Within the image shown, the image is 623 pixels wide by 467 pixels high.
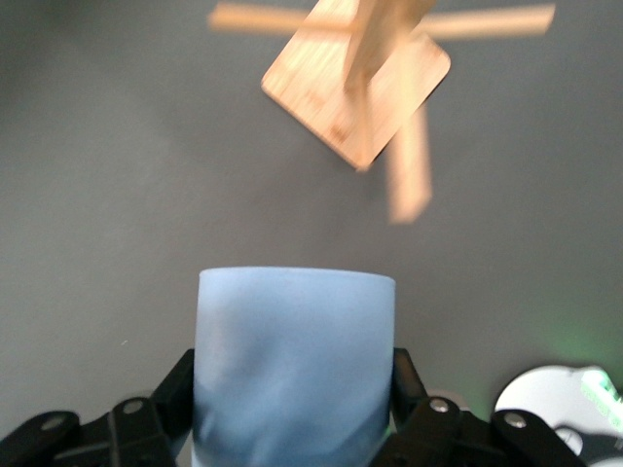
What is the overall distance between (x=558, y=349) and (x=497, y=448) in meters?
0.53

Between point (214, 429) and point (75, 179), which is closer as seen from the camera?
point (214, 429)

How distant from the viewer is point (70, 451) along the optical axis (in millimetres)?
101

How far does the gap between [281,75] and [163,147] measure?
174mm

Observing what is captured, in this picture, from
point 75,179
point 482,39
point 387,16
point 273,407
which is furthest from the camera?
point 75,179

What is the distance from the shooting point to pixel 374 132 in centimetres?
45.0

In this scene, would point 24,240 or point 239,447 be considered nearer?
point 239,447

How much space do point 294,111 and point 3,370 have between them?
1.900 feet

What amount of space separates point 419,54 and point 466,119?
3.74 inches

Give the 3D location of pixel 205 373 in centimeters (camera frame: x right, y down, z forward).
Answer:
(-3.4, 4.3, 11.7)

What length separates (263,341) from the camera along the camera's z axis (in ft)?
0.34

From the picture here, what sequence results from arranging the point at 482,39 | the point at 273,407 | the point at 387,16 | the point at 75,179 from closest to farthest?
the point at 273,407
the point at 387,16
the point at 482,39
the point at 75,179

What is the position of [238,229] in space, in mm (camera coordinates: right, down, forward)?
(-100, -8, 496)

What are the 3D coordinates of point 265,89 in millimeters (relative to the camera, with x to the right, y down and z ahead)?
(-58, -172, 444)

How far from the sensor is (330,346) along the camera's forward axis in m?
0.11

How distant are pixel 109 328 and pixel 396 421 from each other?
52.5 centimetres

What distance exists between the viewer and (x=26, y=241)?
0.51 m

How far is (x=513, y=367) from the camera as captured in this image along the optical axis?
21.10 inches

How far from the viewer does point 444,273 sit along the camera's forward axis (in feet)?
1.65

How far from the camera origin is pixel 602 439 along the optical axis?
0.41m

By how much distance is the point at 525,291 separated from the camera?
0.51 m

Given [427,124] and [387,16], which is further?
[427,124]

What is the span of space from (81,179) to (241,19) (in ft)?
1.28
